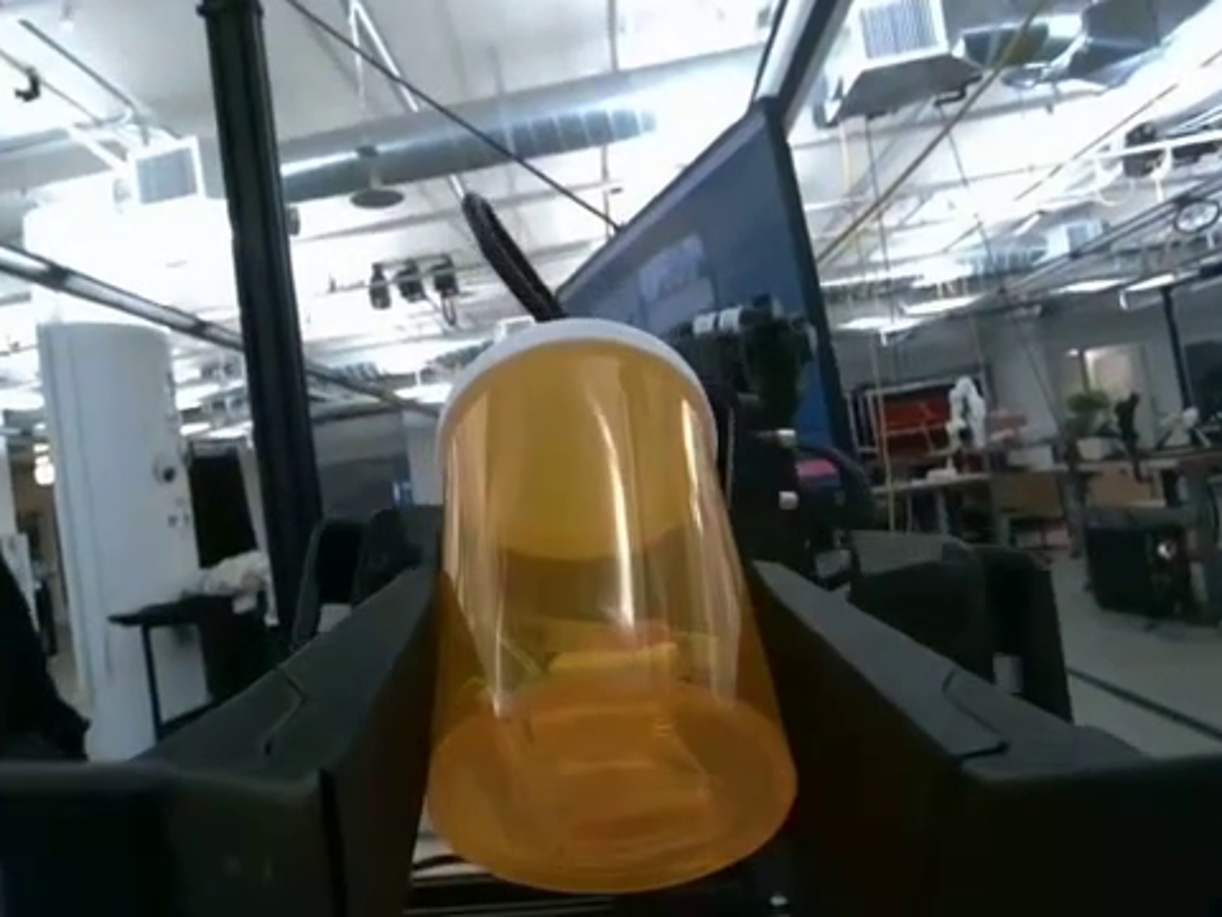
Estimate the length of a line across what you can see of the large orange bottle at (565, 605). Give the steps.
Physical size ≈ 3.5 cm
Edges: (441, 602), (749, 610)
Apparent size = √((749 - 441)² + (610 - 602)²) = 308 px
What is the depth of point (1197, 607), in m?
3.839
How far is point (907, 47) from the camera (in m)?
3.263
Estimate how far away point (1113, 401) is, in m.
4.490
